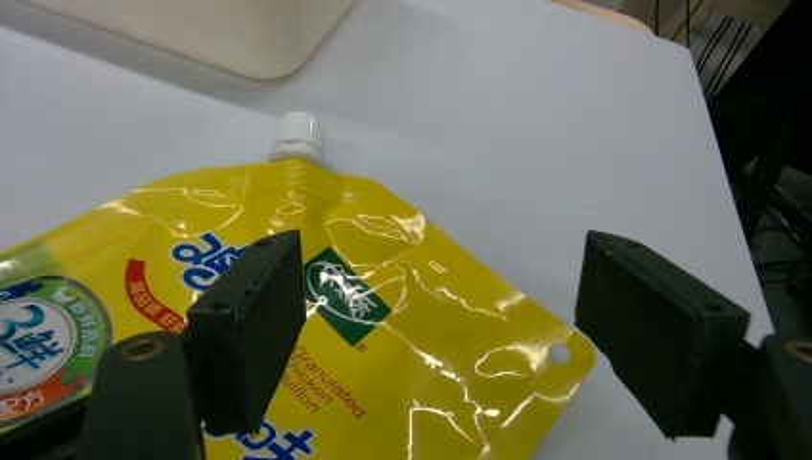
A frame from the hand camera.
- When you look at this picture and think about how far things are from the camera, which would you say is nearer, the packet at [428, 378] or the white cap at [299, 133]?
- The packet is nearer.
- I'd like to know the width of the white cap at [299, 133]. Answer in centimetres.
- Around 1.8 centimetres across.
